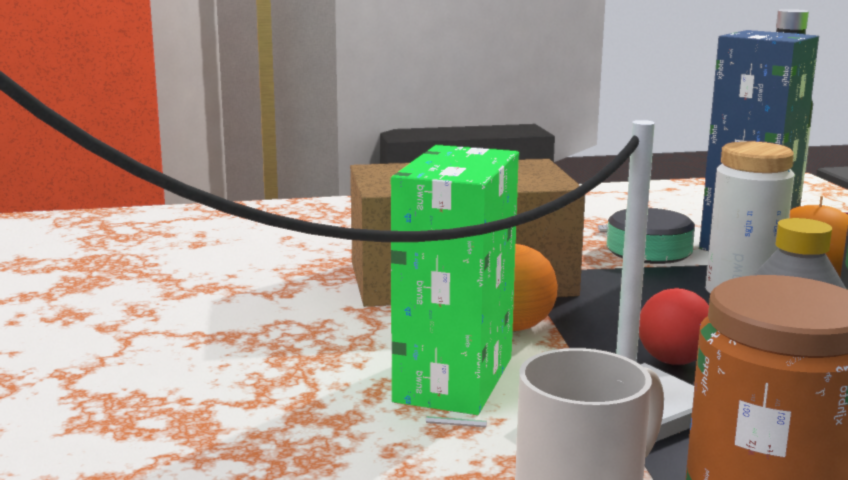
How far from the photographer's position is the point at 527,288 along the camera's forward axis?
79.7 centimetres

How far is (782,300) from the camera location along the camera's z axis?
0.519 meters

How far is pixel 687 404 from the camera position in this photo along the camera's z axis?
67.7 centimetres

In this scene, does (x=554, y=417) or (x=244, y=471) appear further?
(x=244, y=471)

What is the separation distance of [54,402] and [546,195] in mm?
423

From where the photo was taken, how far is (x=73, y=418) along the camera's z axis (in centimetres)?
68.6

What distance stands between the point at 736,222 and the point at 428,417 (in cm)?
34.3

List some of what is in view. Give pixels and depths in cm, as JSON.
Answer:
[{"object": "can", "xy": [660, 235], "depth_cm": 98.2}, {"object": "mug", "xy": [586, 427], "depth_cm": 51.5}]

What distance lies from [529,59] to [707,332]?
4592mm

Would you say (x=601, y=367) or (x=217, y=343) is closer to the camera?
(x=601, y=367)

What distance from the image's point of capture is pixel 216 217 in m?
1.135

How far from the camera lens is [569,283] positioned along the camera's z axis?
90.2cm

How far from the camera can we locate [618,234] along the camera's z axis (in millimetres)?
1003

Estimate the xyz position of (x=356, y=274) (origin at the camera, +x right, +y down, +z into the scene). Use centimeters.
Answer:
(-6.2, 3.2, 93.7)

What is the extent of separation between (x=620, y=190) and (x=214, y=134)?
2308 mm

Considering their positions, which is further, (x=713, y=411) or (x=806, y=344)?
(x=713, y=411)

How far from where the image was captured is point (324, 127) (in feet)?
11.322

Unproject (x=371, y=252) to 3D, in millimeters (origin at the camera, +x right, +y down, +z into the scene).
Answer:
(-44, 11, 866)
